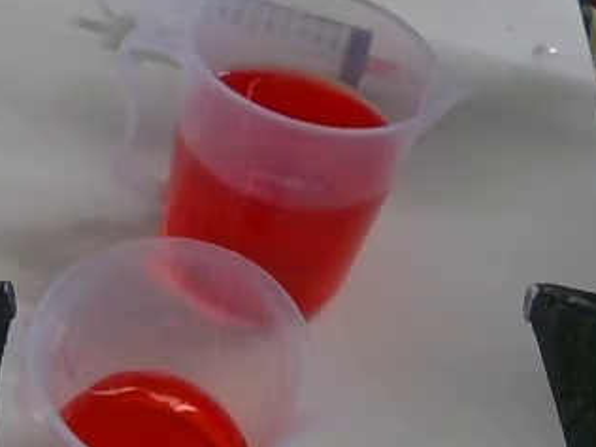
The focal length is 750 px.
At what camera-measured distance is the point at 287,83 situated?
0.303m

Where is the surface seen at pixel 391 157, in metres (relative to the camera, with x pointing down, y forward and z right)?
(-0.023, 0.268, 0.032)

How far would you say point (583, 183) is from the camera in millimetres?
412

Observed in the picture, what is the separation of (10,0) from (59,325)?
277mm

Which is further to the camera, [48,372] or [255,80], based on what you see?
[255,80]

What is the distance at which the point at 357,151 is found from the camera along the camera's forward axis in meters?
0.246

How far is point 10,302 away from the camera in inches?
3.92

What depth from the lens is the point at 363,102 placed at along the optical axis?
0.962 feet

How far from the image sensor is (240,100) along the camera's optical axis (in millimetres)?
234

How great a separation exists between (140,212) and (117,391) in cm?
11.2

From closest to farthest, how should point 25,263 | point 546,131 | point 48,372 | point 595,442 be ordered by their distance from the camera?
point 595,442 < point 48,372 < point 25,263 < point 546,131

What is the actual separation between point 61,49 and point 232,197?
0.628 feet

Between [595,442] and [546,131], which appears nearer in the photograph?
[595,442]

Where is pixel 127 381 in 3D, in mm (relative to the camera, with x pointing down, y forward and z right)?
(50, 228, -54)

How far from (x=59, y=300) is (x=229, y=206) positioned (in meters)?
0.075

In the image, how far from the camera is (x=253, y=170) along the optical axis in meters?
0.245

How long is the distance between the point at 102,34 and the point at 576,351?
14.42 inches

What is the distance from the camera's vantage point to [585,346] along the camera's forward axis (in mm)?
90

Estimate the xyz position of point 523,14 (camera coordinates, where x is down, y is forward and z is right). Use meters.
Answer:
(-0.143, 0.537, 0.152)

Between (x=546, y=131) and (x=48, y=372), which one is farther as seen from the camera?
(x=546, y=131)

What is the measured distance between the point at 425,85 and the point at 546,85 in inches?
9.04

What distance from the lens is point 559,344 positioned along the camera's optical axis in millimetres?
96

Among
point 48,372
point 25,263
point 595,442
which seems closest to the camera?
point 595,442
